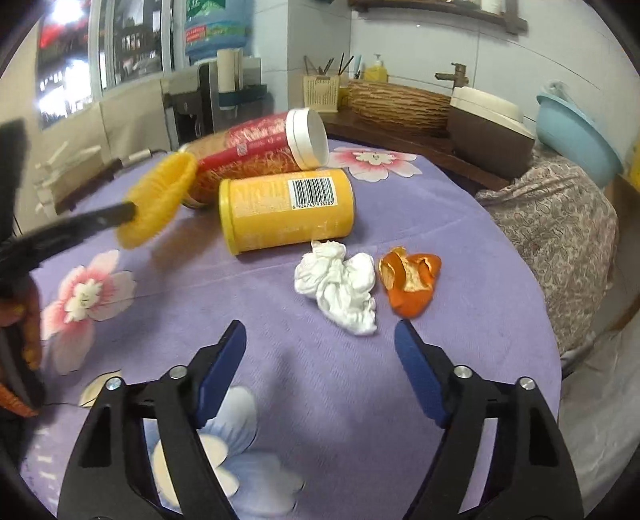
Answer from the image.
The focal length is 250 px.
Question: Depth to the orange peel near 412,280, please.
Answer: 0.183 m

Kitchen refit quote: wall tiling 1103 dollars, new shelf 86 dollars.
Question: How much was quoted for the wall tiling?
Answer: 1103 dollars

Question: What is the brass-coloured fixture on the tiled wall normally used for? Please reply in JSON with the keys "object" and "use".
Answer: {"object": "tap", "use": "turning a flow of water on and off"}

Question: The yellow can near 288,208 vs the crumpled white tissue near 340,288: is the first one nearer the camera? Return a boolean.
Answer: false

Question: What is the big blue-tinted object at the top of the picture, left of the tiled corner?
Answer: A large water bottle

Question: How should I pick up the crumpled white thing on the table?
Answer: Pinch it gently from above

